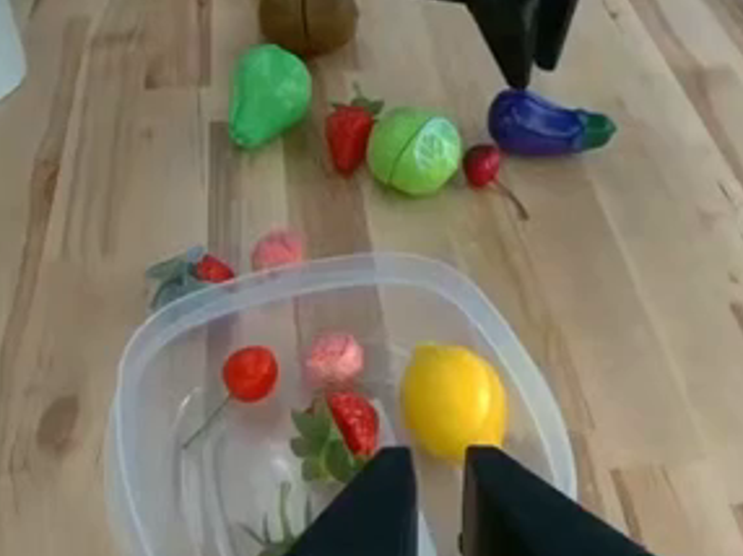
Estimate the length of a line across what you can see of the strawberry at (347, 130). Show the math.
Physical size ≈ 4.7 cm
Opposite edges: (335, 166), (360, 95)
Apparent size = sqrt((360 - 335)^2 + (166 - 95)^2) = 75 px
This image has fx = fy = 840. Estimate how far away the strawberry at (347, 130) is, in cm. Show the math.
Depth = focal length * physical size / apparent size = 840 * 4.7 / 75 = 52.6 cm
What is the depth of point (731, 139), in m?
0.546
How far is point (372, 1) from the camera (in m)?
0.659
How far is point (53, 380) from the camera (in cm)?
41.2
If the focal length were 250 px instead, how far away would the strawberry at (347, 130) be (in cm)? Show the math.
Depth = focal length * physical size / apparent size = 250 * 4.7 / 75 = 15.7 cm
